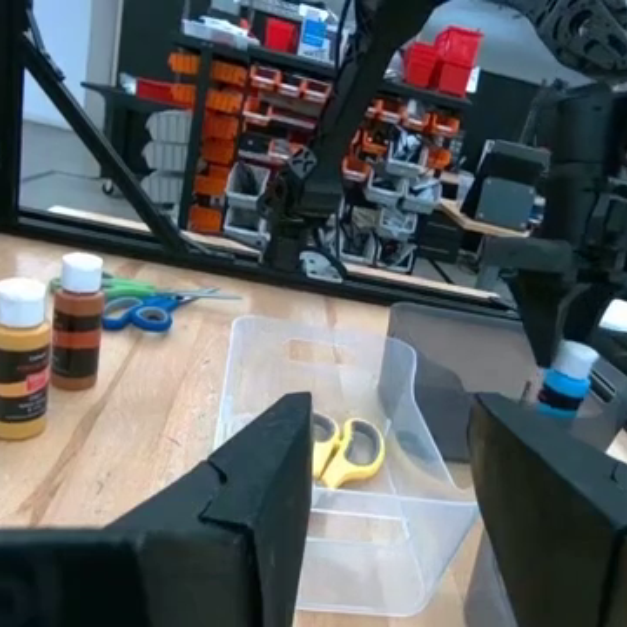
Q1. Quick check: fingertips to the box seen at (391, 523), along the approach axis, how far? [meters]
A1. 0.116 meters more.

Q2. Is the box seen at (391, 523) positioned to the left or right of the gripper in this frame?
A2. From what I can see, right.

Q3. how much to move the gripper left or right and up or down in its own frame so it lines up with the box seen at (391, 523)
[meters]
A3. Move the gripper 0.015 meters to the right and 0.128 meters down.

